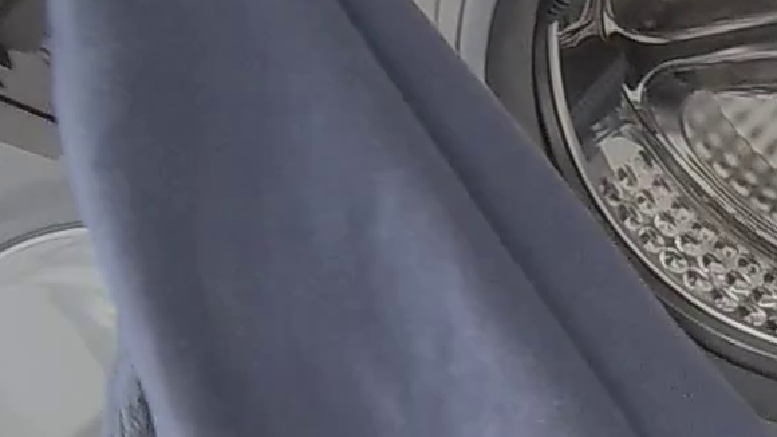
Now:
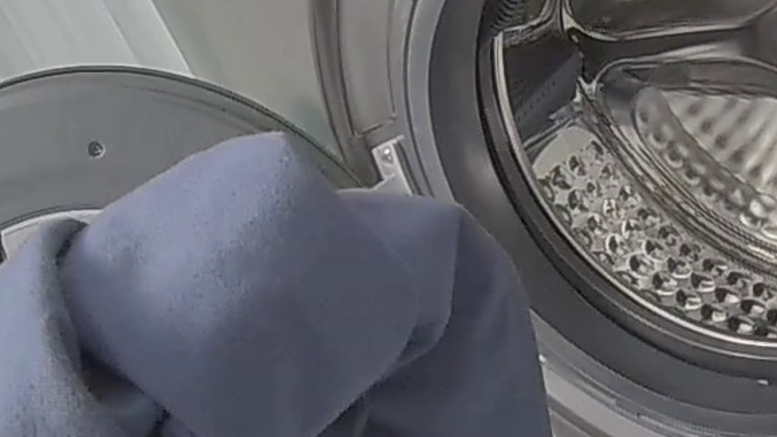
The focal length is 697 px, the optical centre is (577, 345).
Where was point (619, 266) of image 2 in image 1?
[680, 278]
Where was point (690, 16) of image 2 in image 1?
[741, 12]
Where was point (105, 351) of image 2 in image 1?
moved
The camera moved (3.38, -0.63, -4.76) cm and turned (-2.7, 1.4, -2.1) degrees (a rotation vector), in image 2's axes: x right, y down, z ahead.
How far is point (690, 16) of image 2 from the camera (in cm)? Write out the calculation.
In image 1: (741, 12)
Lens distortion: too large to triangulate
Estimated depth ~ 56.3 cm
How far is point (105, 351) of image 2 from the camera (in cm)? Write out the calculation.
In image 1: it moved, so can't triangulate
Estimated depth ~ 14.0 cm
